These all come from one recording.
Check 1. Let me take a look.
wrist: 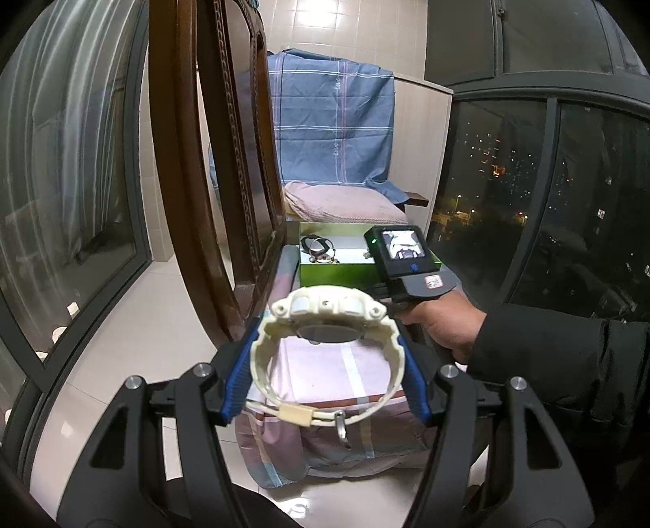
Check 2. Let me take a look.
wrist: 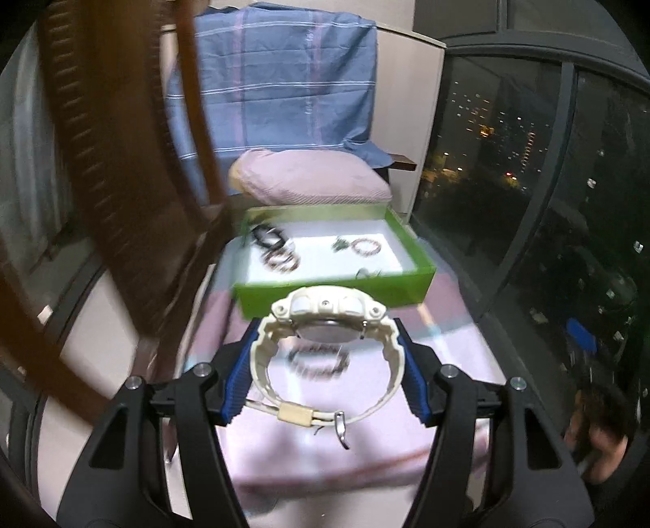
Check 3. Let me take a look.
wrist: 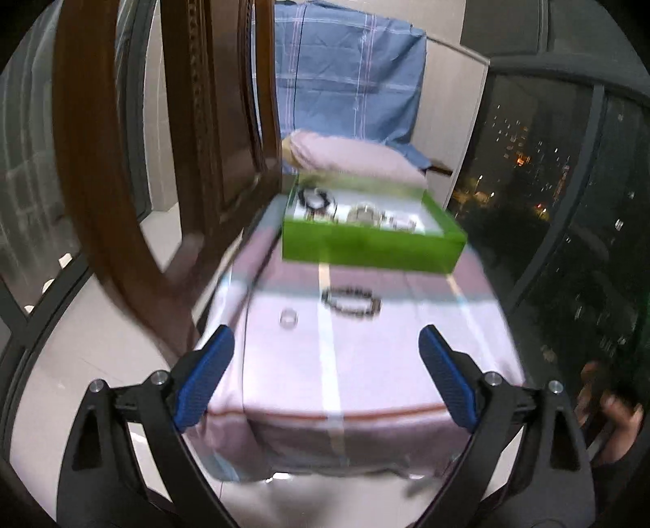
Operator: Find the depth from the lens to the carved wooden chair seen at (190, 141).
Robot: About 17.8 centimeters.
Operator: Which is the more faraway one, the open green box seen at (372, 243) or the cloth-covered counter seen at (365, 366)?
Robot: It's the open green box.
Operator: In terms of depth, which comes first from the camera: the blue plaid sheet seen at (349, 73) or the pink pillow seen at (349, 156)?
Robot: I'd say the pink pillow.
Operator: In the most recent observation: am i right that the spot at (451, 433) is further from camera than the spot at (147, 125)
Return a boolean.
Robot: False
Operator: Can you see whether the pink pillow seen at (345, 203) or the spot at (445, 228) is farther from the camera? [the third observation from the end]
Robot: the spot at (445, 228)
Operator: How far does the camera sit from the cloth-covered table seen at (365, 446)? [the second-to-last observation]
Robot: Its depth is about 20.3 centimeters.
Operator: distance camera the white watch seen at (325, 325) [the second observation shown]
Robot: 9.7 centimeters or so.
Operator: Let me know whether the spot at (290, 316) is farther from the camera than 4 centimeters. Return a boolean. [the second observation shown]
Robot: True
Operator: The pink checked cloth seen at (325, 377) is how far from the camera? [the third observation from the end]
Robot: Its depth is about 30.1 centimeters.
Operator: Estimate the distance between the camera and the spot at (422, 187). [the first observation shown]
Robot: Looks like 137.2 centimeters.
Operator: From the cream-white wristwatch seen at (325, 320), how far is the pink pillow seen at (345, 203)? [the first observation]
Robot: About 67.5 centimeters, straight-line.
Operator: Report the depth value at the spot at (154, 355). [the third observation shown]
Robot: It's roughly 58.1 centimeters from the lens.
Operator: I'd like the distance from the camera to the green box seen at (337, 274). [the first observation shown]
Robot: Its depth is about 43.7 centimeters.
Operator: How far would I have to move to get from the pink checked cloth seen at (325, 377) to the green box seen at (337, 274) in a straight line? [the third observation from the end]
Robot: About 18.9 centimeters, straight-line.
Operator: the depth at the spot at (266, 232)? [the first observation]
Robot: The depth is 41.1 centimeters.
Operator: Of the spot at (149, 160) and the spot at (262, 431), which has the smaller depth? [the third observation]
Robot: It's the spot at (262, 431).
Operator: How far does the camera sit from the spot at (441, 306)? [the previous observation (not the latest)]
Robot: That's 36.9 centimeters.
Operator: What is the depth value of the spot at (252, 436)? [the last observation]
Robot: The depth is 21.1 centimeters.
